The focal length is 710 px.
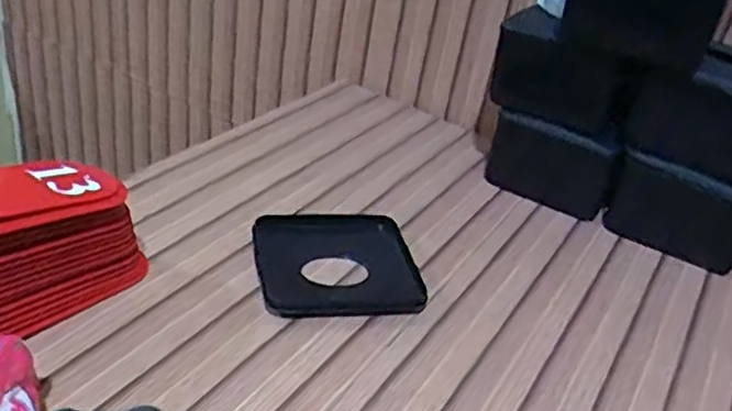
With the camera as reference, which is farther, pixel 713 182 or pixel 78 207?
pixel 713 182

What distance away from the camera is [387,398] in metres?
0.477

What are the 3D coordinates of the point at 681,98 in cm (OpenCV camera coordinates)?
(28.7, -9.7, 64.7)

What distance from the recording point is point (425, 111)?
0.879 metres

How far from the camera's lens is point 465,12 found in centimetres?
82.5

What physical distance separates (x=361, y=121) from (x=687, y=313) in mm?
489

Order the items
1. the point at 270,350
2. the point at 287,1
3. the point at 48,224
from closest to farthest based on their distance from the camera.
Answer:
the point at 48,224 → the point at 270,350 → the point at 287,1

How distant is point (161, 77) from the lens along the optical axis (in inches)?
44.30

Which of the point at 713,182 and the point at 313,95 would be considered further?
the point at 313,95

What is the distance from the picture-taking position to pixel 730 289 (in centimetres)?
64.2

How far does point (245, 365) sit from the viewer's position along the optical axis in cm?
47.9

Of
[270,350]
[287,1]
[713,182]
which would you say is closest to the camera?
[270,350]

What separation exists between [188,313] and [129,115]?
768 mm

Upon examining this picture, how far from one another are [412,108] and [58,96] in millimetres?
724

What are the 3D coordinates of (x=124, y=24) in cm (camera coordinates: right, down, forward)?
(-38.1, -28.5, 112.3)

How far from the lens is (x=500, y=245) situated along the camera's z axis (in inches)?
26.91

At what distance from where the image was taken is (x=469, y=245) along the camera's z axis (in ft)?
2.188

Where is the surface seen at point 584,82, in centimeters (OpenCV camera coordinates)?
(21.0, -11.8, 68.5)

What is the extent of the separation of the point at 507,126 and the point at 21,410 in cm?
50.0

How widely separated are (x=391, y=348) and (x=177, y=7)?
73.0cm

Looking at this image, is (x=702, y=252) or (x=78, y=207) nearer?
(x=78, y=207)

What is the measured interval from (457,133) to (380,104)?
0.109m

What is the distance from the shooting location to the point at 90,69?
1.209 metres
